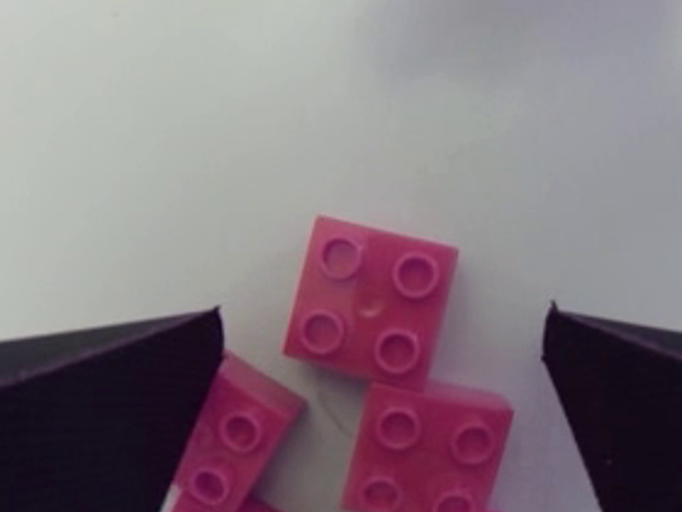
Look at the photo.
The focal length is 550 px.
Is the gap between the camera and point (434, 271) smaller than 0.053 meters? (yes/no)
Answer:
No
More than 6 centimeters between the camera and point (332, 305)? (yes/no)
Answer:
Yes
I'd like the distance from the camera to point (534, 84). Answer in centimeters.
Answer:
13.2
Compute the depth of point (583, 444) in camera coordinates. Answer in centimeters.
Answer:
9.5
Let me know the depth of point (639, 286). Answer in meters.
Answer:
0.126
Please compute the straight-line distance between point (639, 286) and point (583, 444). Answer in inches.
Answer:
2.0
